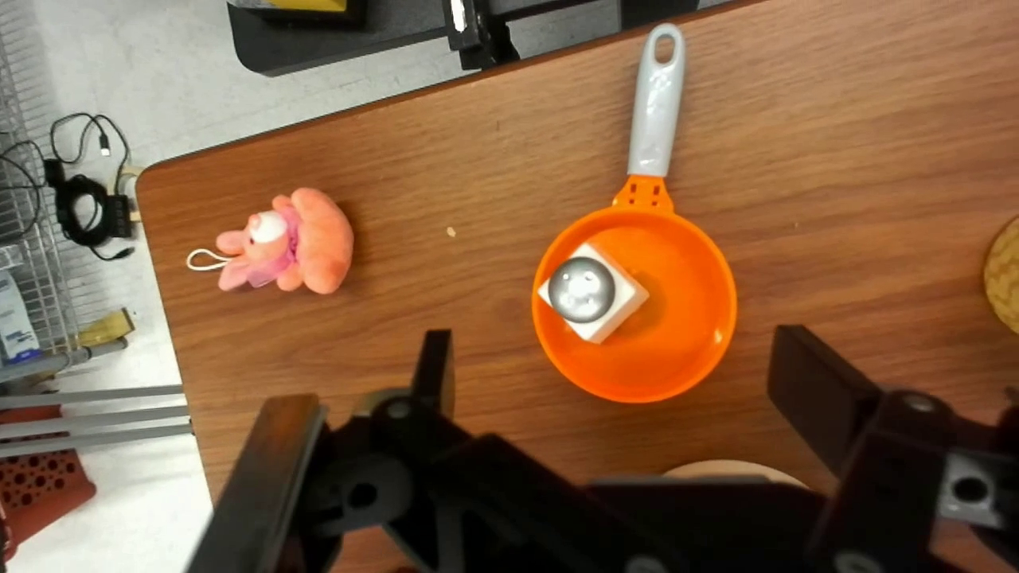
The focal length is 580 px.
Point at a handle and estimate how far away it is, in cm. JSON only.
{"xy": [659, 76], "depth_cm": 24.9}
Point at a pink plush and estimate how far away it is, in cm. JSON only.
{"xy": [291, 247], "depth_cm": 30.2}
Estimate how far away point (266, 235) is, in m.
0.296
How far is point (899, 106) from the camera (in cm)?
25.8
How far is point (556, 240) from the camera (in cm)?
27.1
